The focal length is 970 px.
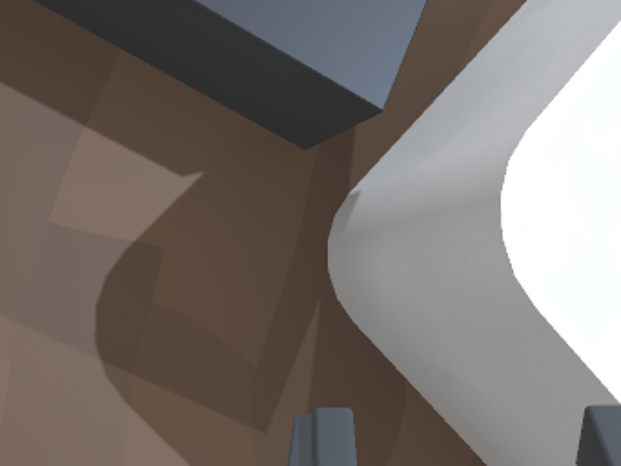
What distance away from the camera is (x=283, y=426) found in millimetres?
244

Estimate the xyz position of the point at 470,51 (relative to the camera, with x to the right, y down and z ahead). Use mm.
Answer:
(46, -52, 280)

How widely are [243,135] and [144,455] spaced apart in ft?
0.273

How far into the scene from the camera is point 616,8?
0.691ft

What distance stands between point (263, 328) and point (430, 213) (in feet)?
0.197

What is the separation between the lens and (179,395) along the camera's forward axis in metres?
0.234

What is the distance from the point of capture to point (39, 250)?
22.4 centimetres

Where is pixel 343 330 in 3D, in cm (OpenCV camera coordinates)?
(0.9, 2.5, 25.3)

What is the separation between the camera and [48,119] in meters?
0.229

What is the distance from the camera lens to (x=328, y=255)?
25.4cm

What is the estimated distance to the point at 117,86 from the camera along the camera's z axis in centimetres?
23.6

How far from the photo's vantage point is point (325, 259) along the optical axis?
25.4 cm

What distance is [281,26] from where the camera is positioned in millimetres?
207

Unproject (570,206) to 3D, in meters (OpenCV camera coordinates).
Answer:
(0.076, -0.008, 0.284)
